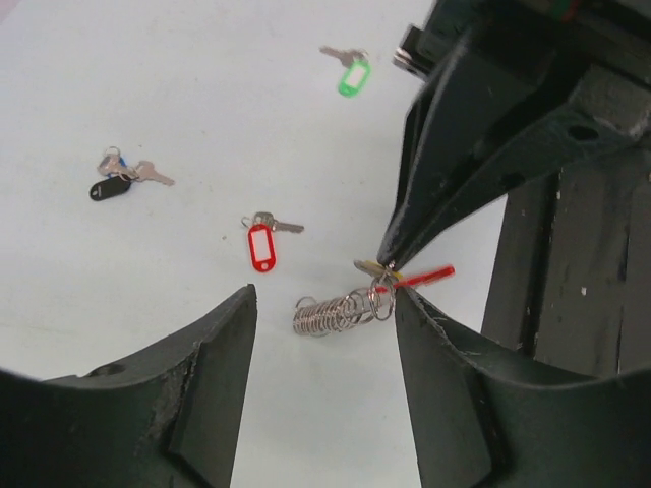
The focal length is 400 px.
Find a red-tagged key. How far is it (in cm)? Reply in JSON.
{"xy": [260, 239], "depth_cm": 37.7}
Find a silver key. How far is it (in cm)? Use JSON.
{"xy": [349, 56], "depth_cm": 45.4}
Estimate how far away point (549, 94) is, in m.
0.10
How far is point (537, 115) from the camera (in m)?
0.11
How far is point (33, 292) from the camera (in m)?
0.39
